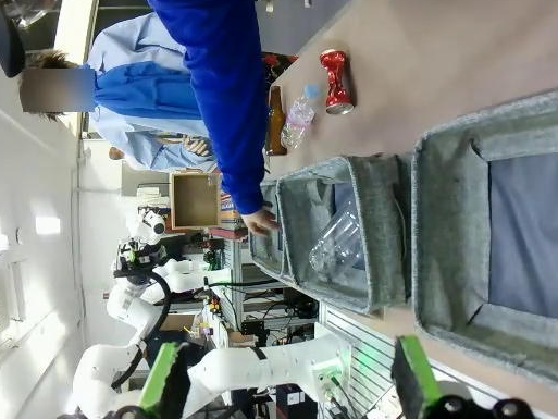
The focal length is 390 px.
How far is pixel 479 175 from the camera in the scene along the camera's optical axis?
1.330 ft

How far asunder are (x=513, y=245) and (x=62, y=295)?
4.959m

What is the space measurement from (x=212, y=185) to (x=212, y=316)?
3.265ft

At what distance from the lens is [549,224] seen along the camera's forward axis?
0.317 meters

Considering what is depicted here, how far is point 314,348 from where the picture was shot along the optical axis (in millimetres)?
1030

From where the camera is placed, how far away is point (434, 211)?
0.417 metres

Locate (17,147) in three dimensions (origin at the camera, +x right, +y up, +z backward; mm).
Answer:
(-2516, 636, -3190)

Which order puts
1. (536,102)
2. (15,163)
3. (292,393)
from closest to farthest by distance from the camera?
(536,102)
(292,393)
(15,163)

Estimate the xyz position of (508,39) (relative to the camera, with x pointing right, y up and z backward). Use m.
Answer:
(0.251, 0.191, -0.355)

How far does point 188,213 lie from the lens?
2973 millimetres

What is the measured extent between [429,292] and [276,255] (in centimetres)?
74.9

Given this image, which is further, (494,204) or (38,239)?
(38,239)

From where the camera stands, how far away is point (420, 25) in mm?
502

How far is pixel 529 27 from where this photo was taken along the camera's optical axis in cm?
32.4

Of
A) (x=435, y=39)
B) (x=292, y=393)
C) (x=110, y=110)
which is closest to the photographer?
(x=435, y=39)

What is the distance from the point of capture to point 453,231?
1.396ft

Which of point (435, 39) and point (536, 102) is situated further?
point (435, 39)

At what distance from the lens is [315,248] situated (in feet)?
2.529

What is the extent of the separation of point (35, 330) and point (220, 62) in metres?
3.671

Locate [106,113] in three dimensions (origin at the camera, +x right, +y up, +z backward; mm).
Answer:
(-604, 342, -1263)

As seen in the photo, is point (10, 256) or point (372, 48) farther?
point (10, 256)

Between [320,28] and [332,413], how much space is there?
251.4 cm

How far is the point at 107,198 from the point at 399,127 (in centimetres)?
537.9
